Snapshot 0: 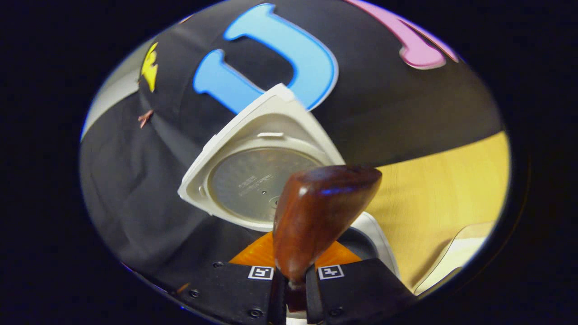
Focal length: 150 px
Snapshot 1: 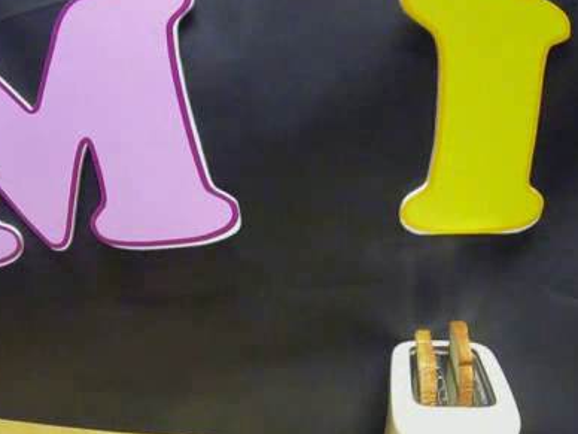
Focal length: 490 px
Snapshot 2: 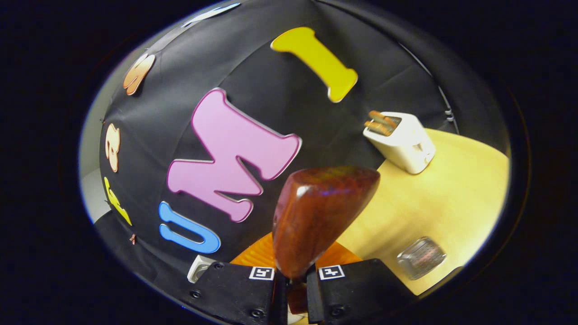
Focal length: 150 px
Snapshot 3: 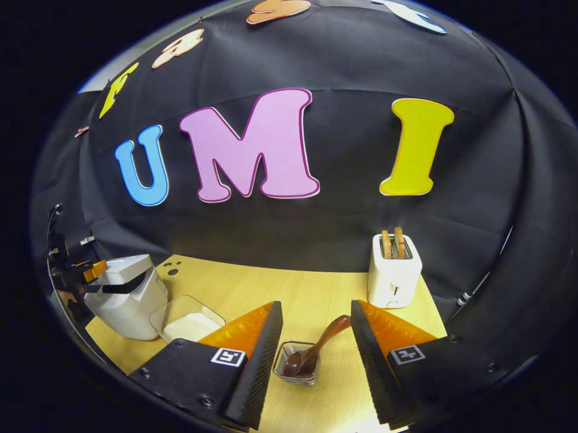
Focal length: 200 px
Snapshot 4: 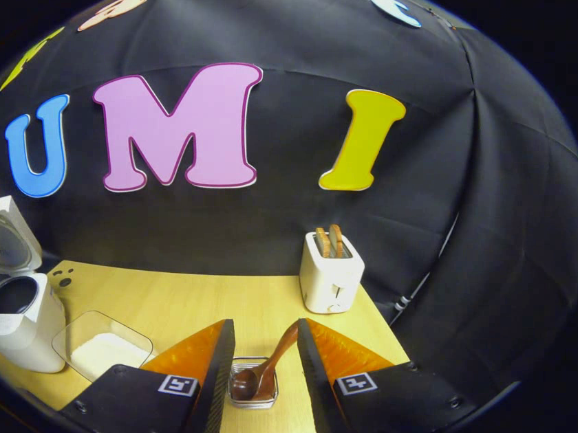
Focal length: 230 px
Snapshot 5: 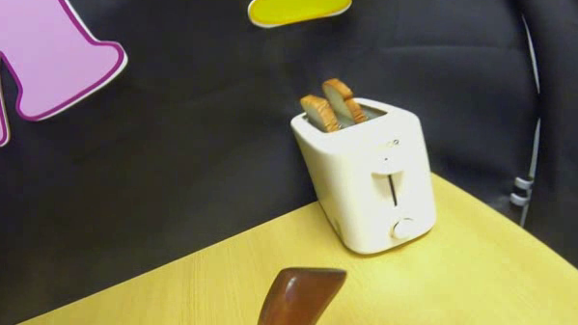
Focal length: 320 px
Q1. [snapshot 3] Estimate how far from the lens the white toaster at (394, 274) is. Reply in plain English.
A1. The white toaster at (394, 274) appears at a camera distance of 362 mm.

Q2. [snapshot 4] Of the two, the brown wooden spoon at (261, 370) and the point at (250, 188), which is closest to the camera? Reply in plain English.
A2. The brown wooden spoon at (261, 370) and the point at (250, 188) differ in depth, and the closer of them is the brown wooden spoon at (261, 370).

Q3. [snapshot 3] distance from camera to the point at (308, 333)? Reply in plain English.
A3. Relative to the camera, the point at (308, 333) sits at a depth of 384 mm.

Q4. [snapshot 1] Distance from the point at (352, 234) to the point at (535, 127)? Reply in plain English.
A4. In the real scene, the point at (535, 127) and the point at (352, 234) are separated by 226 mm, point to point.

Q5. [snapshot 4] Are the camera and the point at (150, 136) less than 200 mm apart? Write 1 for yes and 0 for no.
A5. 0

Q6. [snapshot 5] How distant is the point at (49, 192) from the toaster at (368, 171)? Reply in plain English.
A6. Going straight from the toaster at (368, 171) to the point at (49, 192) covers 393 mm.

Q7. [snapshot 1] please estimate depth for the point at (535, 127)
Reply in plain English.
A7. Measured from the camera, the point at (535, 127) is 415 mm away.

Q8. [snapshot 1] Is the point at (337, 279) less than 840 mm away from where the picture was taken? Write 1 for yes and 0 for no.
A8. 1

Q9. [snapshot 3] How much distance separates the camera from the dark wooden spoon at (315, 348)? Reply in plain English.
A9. The dark wooden spoon at (315, 348) lies at roughly 247 mm from the camera.

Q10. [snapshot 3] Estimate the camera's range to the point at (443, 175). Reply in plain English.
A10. The estimated depth of the point at (443, 175) from the camera is 366 mm.

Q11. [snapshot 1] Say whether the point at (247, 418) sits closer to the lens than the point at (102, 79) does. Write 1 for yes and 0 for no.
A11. 0

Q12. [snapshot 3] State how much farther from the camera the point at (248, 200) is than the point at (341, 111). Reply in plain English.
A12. From the camera, the point at (248, 200) is more distant than the point at (341, 111) by 163 mm.

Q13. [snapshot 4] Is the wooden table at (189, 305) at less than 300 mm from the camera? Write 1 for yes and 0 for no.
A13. 0

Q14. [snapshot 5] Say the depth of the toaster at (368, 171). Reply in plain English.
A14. As far as I can tell, the toaster at (368, 171) is 285 mm from the camera.

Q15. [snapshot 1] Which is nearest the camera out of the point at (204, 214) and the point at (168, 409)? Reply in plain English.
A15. Of the two, the point at (204, 214) and the point at (168, 409), the one nearest the camera is the point at (204, 214).

